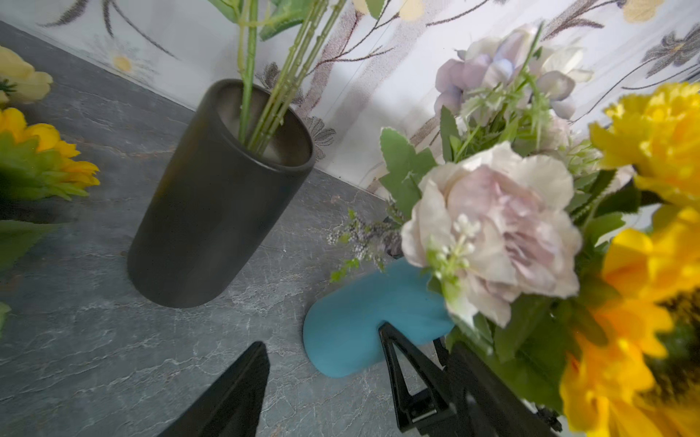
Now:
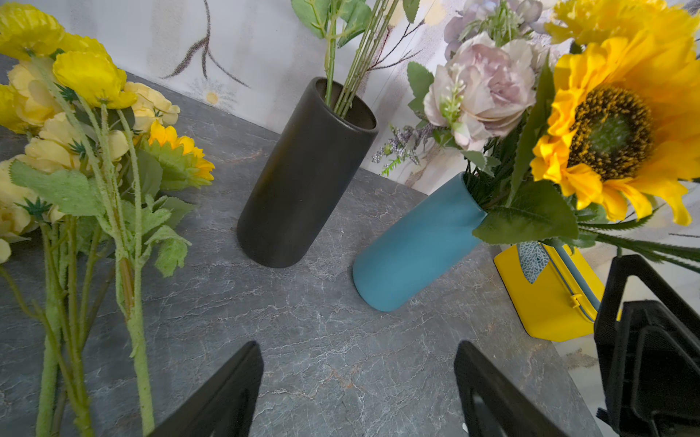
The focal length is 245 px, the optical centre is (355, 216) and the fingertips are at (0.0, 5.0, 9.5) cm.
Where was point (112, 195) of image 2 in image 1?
out of view
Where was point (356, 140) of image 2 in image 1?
[276, 180]
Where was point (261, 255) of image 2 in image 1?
[159, 295]
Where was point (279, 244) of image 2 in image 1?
[185, 282]
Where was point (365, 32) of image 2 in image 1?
[304, 25]
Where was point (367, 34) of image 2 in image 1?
[306, 28]
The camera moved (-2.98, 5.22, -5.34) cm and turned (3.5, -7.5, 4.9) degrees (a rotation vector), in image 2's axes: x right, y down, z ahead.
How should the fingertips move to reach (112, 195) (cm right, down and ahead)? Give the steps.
In image 1: out of view, so can't triangulate
Depth by eye ≈ 20.2 cm
Right of the camera ≈ -20.2 cm
Down from the camera ≈ -1.6 cm
Offset = (right, down, depth) - fingertips = (-20.2, -1.6, 20.2) - (0.0, 5.0, 9.5) = (-20.2, -6.6, 10.7) cm
Between the fingers? no
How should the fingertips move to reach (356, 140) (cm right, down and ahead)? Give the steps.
In image 1: (276, 180)
Lens distortion: small
Corrected for the turn = (276, 180) rotated by (-3.5, 7.5, -4.9) degrees = (308, 201)
Shift in y = 201 - 140 = 61 px
Pixels from centre = 201 - 216 = -15 px
Depth = (focal length · move down - pixels from centre · move ahead) / shift = (245 · 5.22 - (-15) · (-5.34)) / 61 = (1278.9 - 80.1) / 61 = 1198.8 / 61 = 19.7 cm
Right of the camera ≈ 0.1 cm
Down from the camera ≈ -5.7 cm
Offset = (right, down, depth) - fingertips = (0.1, -5.7, 19.7) - (0.0, 5.0, 9.5) = (0.1, -10.7, 10.2) cm
Between the fingers? no
